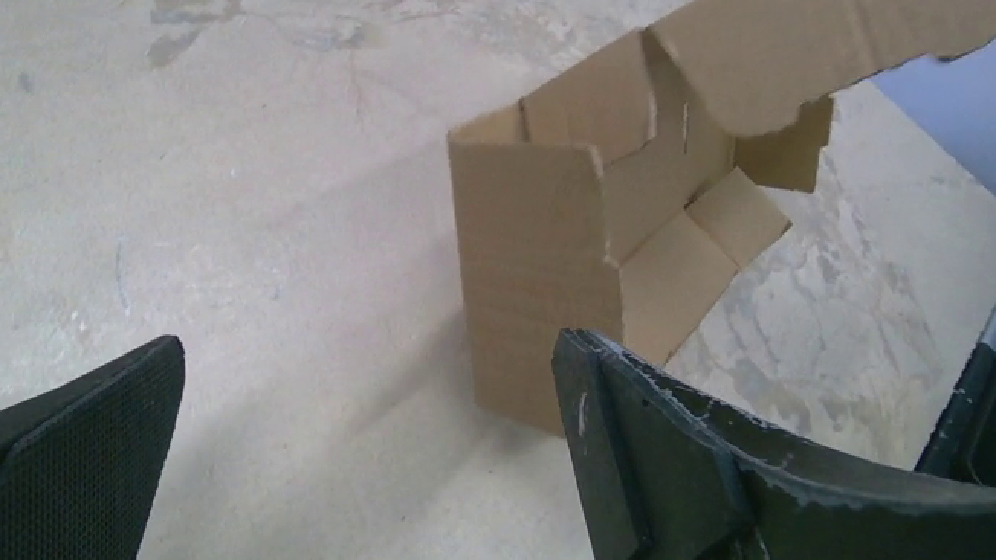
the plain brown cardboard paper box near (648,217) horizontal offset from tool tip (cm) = right: 12.6
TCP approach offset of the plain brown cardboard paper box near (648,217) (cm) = 14.5
